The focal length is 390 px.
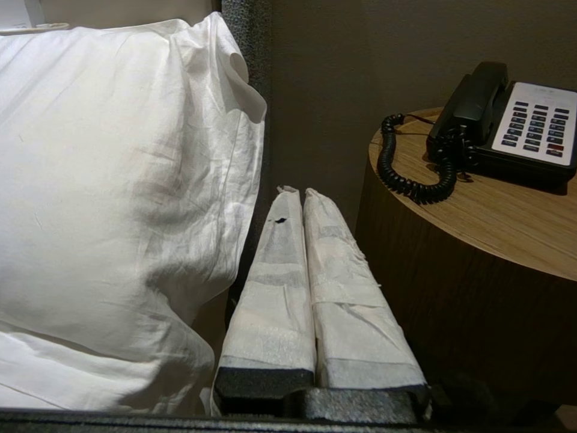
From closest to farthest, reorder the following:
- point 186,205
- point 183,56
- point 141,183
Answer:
point 141,183, point 186,205, point 183,56

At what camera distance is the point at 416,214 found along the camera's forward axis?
39.2 cm

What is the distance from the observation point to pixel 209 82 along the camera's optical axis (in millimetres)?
441

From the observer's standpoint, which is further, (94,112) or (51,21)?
(51,21)

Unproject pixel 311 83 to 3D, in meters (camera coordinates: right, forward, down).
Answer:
(0.043, 0.738, -0.249)

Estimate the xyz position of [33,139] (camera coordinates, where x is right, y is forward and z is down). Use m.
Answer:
(-0.210, 0.309, -0.064)

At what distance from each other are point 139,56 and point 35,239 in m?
0.242

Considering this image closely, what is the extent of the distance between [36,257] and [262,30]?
1.201ft

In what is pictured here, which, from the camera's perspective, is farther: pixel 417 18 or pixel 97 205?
pixel 417 18

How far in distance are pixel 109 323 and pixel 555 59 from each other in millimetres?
784

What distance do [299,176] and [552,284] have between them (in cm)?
58.6

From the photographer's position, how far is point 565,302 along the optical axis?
13.11 inches

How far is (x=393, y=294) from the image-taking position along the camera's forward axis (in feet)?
1.510

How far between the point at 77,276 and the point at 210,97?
26.0cm

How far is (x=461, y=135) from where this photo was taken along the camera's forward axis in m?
0.451

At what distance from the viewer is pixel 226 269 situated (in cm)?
38.2

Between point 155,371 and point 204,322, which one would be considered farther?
point 204,322

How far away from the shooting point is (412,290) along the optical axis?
17.03 inches

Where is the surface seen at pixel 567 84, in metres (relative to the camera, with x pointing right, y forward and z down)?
(0.482, 0.703, -0.228)

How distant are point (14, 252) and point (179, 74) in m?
0.242

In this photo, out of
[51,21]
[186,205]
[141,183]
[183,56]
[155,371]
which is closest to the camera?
[155,371]

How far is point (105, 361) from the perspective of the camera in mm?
265

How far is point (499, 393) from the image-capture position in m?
0.420
